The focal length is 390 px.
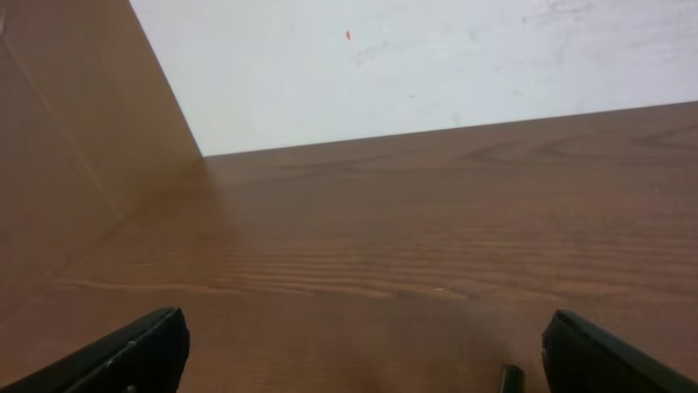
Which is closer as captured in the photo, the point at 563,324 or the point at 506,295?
the point at 563,324

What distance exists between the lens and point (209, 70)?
0.683 metres

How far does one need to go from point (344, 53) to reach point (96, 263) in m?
0.461

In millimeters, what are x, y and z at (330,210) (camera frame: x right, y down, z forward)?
(-23, 17, 490)

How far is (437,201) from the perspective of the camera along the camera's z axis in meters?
0.444

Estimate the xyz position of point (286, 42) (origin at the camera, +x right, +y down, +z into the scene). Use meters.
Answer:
(-0.098, -0.245, 0.611)

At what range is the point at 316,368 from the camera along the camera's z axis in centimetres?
29.5

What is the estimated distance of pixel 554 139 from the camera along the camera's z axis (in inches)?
19.52

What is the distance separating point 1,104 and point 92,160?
0.127m

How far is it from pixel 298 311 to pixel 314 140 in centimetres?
40.3

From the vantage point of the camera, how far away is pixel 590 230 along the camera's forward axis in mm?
341

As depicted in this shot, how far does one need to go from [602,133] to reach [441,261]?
300 mm

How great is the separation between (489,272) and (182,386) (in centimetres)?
27.1

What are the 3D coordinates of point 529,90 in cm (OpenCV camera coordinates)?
(25.8, -15.2, 53.7)

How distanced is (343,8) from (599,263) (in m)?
0.464

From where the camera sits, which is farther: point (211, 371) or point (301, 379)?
point (211, 371)

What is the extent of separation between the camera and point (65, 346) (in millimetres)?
394

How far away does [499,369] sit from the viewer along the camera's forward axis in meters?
0.254

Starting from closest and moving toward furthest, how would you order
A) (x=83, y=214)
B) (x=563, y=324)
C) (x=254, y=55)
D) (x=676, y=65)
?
(x=563, y=324), (x=676, y=65), (x=83, y=214), (x=254, y=55)

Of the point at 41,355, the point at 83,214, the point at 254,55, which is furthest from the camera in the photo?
the point at 254,55

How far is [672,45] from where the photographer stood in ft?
1.500

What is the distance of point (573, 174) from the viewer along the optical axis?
420 mm

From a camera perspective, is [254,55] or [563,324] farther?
[254,55]
